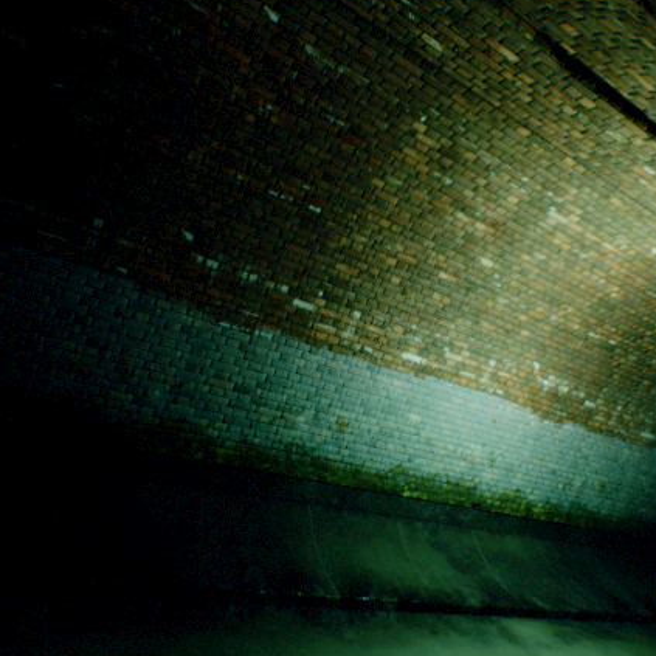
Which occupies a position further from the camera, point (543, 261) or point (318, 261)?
point (543, 261)

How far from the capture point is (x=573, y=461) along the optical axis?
24.8ft

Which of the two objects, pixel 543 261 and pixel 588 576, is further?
pixel 588 576

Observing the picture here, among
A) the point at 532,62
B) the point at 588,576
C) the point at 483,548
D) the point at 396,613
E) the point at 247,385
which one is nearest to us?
the point at 532,62

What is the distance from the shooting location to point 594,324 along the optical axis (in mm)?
6907

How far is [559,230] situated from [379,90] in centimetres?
275

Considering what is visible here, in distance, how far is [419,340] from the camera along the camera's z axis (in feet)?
20.6

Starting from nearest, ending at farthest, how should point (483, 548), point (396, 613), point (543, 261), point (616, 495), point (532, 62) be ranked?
point (532, 62) → point (396, 613) → point (543, 261) → point (483, 548) → point (616, 495)

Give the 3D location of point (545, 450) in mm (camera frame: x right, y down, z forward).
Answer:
(3364, 1902, 7317)

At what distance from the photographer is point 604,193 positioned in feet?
16.6

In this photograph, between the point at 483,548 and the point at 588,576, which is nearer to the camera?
the point at 483,548

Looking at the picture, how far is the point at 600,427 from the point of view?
7.67m

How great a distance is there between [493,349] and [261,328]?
10.6 ft

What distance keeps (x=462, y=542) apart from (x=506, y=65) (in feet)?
18.4

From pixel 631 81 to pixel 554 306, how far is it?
3.69m

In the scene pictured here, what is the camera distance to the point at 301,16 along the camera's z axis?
3.97 meters

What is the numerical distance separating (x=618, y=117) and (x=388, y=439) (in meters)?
4.30

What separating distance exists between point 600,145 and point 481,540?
5189mm

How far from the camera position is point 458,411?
262 inches

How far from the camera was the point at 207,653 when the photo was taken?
11.8 ft

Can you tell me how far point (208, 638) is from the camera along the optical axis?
3.77 metres

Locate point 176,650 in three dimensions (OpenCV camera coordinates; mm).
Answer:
(-1071, 2305, 3550)

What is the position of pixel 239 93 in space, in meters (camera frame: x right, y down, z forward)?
(-0.76, -2.07, 4.60)
